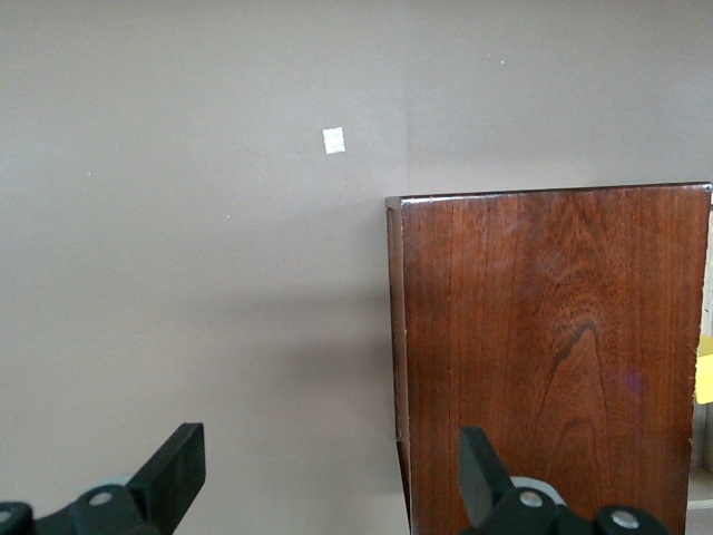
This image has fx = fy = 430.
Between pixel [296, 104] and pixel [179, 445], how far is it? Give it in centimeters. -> Roughly 47.8 cm
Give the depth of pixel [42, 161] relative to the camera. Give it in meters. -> Roughly 0.540 m
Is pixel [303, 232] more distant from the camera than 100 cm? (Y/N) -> N
